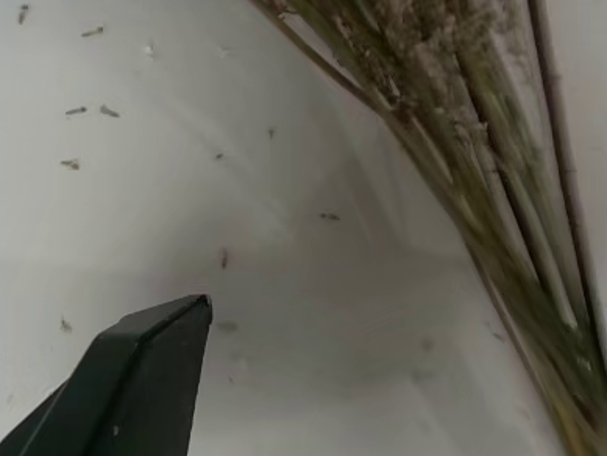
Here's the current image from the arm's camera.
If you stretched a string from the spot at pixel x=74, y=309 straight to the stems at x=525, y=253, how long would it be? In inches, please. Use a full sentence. The spot at pixel x=74, y=309 and the stems at x=525, y=253 sit about 3.6 inches from each other.
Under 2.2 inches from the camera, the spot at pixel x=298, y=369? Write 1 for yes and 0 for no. 0
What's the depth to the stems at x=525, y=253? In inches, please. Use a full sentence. The estimated depth of the stems at x=525, y=253 from the camera is 4.9 inches.
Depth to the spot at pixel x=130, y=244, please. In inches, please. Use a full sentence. The distance from the camera to the spot at pixel x=130, y=244 is 5.0 inches.
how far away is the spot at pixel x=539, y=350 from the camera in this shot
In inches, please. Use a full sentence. The spot at pixel x=539, y=350 appears at a camera distance of 4.9 inches.
